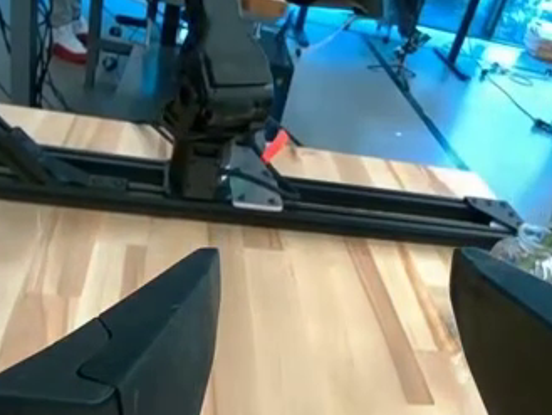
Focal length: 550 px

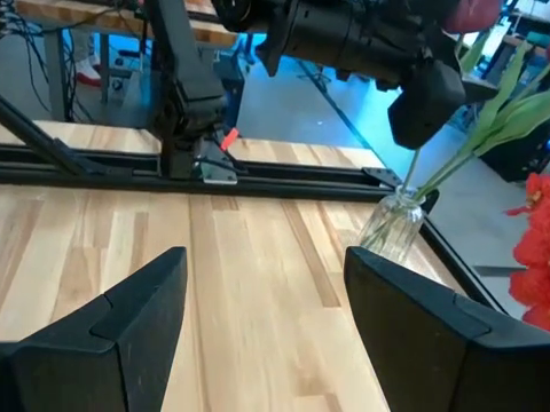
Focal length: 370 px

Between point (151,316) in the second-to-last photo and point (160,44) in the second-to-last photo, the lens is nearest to point (151,316) in the second-to-last photo.
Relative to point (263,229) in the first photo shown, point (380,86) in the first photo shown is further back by 10.2 feet.
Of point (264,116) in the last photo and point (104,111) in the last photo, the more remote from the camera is point (264,116) in the last photo.
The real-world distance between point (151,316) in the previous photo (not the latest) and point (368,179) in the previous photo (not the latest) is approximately 2.0 feet.
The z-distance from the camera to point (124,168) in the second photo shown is 1.7 feet.
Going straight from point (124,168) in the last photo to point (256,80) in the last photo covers 10.5 feet.
